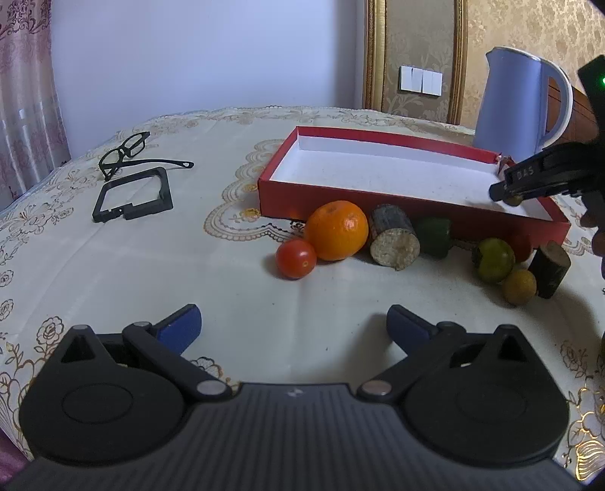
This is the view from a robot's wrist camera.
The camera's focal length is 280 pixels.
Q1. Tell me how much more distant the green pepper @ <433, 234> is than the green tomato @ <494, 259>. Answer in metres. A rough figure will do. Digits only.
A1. 0.03

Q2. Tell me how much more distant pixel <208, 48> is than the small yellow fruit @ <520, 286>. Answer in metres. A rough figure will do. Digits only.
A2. 0.64

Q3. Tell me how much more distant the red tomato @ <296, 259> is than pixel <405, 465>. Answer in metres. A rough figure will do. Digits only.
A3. 0.14

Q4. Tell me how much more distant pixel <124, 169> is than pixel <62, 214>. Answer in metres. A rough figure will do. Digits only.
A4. 0.10

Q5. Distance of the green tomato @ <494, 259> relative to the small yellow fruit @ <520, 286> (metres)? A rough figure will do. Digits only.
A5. 0.03

